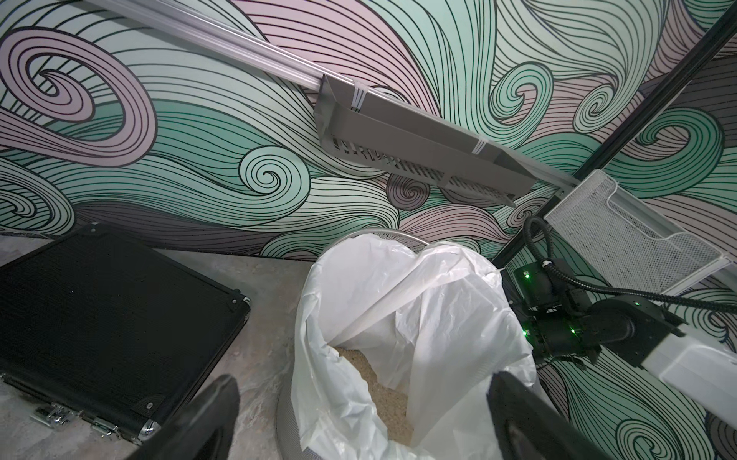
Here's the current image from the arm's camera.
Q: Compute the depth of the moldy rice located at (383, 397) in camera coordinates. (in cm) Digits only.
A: 44.8
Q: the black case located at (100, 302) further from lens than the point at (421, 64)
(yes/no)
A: No
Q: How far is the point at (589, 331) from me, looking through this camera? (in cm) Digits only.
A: 33.1
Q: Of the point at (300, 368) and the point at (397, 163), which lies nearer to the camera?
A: point at (300, 368)
